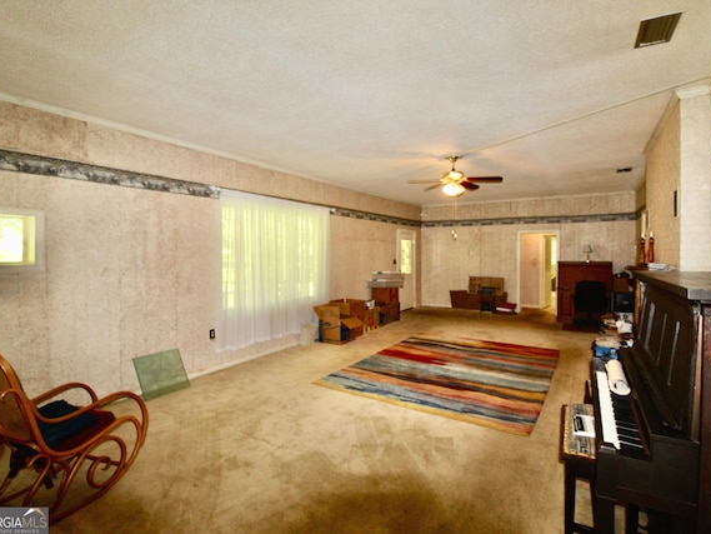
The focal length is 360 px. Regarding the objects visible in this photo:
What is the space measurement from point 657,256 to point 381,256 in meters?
4.93

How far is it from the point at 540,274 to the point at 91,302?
9408 mm

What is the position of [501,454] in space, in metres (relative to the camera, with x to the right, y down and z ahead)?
(1.04, 1.33, 2.51)

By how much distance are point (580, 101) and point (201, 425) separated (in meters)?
4.17

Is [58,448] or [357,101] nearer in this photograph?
[58,448]

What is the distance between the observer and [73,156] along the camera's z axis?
3296mm

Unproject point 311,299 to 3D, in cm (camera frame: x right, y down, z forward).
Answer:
(-71, 54, 594)

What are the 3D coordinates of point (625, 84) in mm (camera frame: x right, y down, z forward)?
(2027, -1368, 2610)

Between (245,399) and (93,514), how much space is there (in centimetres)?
159

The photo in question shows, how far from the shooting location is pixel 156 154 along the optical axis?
12.8 feet

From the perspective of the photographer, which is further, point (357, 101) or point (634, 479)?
point (357, 101)

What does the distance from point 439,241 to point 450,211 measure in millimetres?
832

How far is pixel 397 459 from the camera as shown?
2481 mm

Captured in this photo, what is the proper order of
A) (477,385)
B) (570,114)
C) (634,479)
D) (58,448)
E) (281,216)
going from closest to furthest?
(634,479)
(58,448)
(570,114)
(477,385)
(281,216)

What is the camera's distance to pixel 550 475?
2264 millimetres

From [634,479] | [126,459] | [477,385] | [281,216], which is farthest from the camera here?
[281,216]

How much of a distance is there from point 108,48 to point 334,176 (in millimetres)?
3853

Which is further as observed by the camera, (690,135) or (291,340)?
(291,340)

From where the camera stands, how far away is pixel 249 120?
344 centimetres

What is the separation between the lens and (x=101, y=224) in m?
3.48

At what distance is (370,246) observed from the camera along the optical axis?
7.46m

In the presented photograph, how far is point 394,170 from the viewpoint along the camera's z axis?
5403 millimetres

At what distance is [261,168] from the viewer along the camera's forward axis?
5.08 metres
